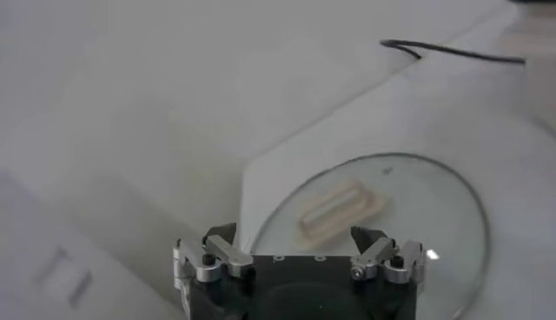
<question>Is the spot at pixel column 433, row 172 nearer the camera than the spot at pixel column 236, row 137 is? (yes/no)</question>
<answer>Yes</answer>
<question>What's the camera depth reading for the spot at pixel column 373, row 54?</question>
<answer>The depth is 22.7 in.</answer>
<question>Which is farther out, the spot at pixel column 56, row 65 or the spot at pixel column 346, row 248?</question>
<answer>The spot at pixel column 56, row 65, I'd say.</answer>
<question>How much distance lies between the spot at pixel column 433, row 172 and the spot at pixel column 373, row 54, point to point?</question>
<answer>About 13.4 in, straight-line.</answer>
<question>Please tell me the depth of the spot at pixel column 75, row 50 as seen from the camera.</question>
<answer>Maybe 19.5 in.</answer>
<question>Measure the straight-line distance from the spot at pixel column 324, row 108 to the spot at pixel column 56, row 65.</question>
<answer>Approximately 20.0 in.</answer>
